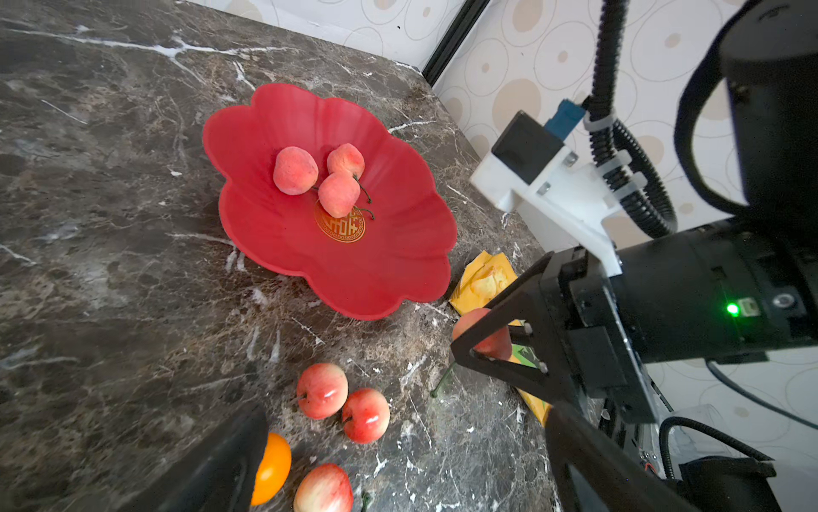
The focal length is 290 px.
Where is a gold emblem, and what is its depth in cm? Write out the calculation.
Pixel: (341, 228)
Endpoints: (316, 219), (365, 227)
Size in the image = √((365 - 316)² + (227 - 219)²) = 50 px
Physical size ≈ 5.6 cm
Depth = focal length · physical size / size in the image = 290 · 5.6 / 50 = 32.5 cm
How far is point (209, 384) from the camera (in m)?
0.190
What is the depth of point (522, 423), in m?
0.330
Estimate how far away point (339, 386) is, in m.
0.203
